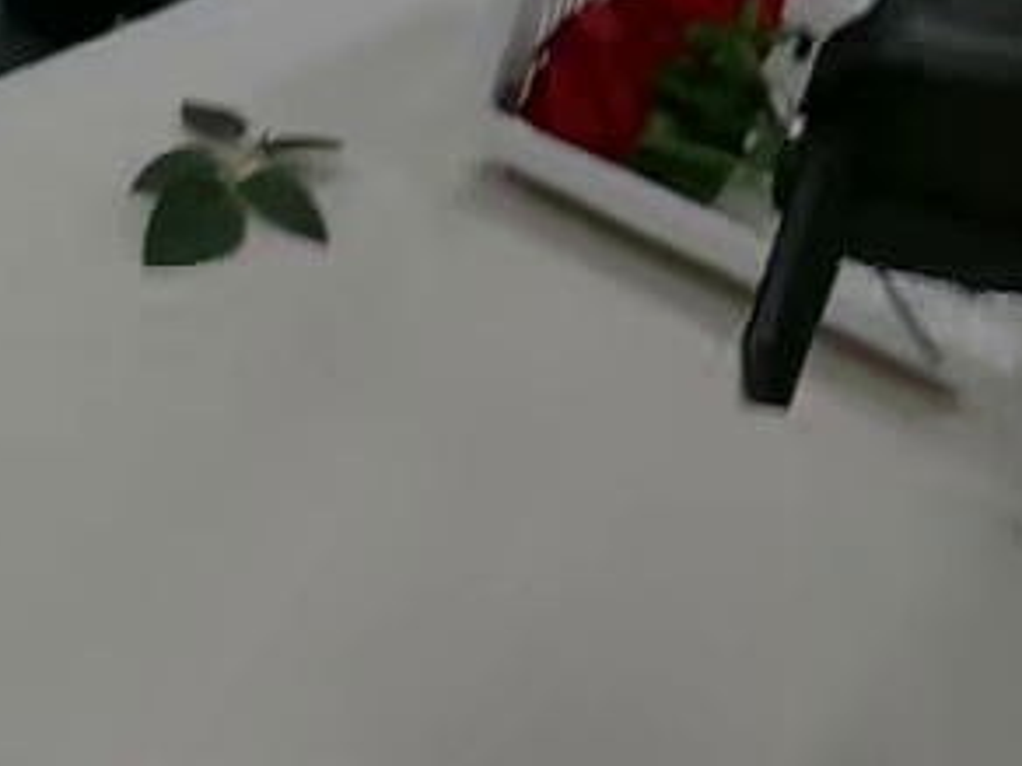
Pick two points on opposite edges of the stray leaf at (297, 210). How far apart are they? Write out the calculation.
True size ≈ 4.8 cm
Edges: (248, 178), (327, 230)
Apparent size = √((327 - 248)² + (230 - 178)²) = 95 px
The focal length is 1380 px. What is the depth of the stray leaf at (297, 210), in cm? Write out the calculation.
Distance = focal length · true size / apparent size = 1380 · 4.8 / 95 = 69.7 cm
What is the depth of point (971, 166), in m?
0.288
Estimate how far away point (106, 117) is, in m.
0.697
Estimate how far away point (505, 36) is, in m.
0.752
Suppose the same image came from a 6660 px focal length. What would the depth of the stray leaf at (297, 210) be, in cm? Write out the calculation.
Distance = focal length · true size / apparent size = 6660 · 4.8 / 95 = 336.5 cm
